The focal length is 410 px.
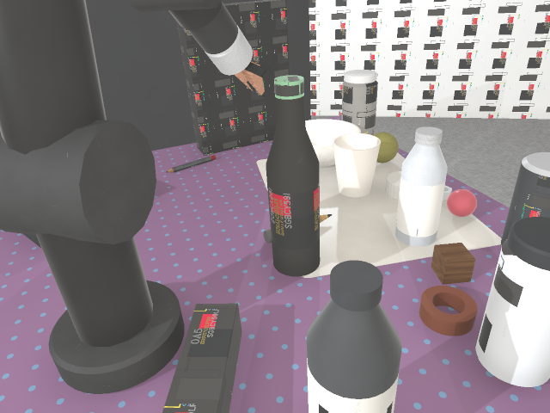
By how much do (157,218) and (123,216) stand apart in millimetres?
328

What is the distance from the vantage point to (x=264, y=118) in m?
0.883

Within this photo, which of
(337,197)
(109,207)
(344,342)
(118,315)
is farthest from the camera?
(337,197)

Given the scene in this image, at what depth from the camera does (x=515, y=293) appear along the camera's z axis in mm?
319

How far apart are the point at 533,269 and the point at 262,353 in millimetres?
248

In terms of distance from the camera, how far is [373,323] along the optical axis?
0.237m

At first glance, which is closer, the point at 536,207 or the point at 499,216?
the point at 536,207

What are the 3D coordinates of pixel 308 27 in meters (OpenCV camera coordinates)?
(0.089, -0.478, 1.103)

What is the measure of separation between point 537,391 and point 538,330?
74mm

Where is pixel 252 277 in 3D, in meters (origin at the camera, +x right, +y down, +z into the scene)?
(-0.028, 0.088, 0.509)

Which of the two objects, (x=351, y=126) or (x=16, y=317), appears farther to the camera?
(x=351, y=126)

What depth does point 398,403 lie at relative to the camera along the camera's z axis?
353 millimetres

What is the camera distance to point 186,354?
1.179 feet

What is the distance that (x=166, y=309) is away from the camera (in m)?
0.419

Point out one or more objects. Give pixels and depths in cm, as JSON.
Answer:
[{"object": "jar", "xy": [360, 99], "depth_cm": 80.7}, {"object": "ball", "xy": [461, 202], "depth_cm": 57.5}, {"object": "pencil", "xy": [192, 163], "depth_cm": 80.9}, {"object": "box", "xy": [226, 96], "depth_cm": 82.7}]

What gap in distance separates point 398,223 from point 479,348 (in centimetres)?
20.7

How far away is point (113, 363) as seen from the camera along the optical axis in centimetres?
36.4

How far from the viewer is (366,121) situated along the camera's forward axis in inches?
32.71
